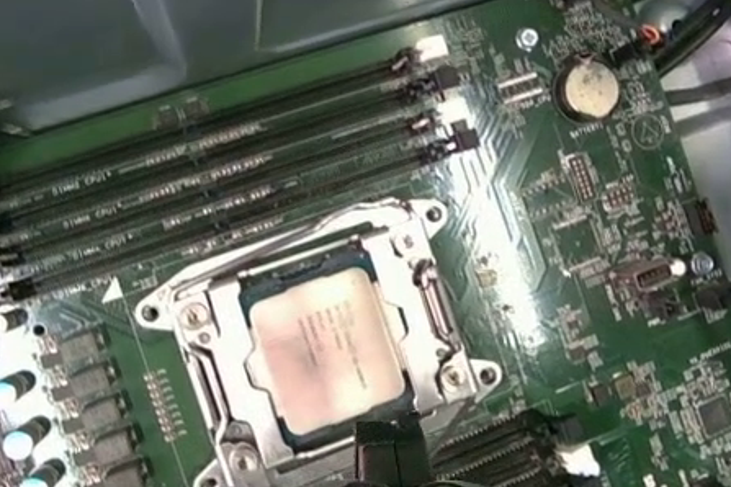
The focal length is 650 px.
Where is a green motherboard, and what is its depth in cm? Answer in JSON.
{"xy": [5, 267], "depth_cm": 18.5}
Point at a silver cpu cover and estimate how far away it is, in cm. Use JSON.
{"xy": [314, 329], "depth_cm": 19.7}
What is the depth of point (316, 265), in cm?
20.2
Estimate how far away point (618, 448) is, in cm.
21.9
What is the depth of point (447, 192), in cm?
21.5
